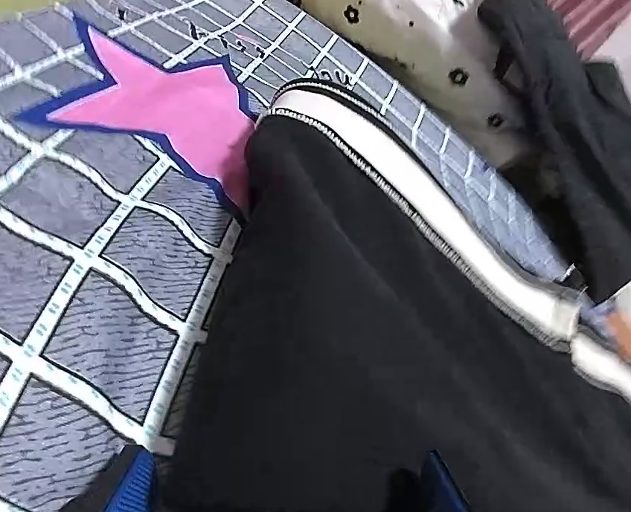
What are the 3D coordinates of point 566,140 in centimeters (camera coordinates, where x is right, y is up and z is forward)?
(34.1, 17.0, 55.1)

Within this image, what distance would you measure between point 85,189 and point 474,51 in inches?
22.61

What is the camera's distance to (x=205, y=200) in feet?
0.625

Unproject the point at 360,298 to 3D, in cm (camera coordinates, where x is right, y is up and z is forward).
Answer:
(1.4, -1.3, 13.8)

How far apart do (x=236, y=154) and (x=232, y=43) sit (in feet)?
0.561

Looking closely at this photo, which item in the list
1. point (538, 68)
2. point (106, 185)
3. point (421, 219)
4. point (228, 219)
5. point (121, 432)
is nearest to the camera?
point (121, 432)

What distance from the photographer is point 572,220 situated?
1.866 feet

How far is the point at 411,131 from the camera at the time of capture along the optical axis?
0.477m

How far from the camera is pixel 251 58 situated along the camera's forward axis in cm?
34.7

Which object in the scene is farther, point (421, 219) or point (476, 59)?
point (476, 59)

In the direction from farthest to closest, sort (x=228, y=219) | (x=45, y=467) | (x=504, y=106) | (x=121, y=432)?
(x=504, y=106) → (x=228, y=219) → (x=121, y=432) → (x=45, y=467)

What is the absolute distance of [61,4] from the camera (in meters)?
0.228

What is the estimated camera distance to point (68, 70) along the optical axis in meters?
0.193

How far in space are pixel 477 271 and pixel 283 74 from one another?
224 mm

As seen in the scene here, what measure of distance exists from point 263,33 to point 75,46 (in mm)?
236

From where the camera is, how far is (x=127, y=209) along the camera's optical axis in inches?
6.23

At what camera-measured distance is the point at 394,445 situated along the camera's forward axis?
0.109 meters

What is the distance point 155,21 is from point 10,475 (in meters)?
0.316

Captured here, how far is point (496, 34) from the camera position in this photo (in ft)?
1.737

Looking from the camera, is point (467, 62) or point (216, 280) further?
point (467, 62)

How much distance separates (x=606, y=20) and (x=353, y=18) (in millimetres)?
2450

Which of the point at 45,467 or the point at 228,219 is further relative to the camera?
the point at 228,219

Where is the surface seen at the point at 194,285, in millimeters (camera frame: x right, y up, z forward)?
(-41, -10, 154)
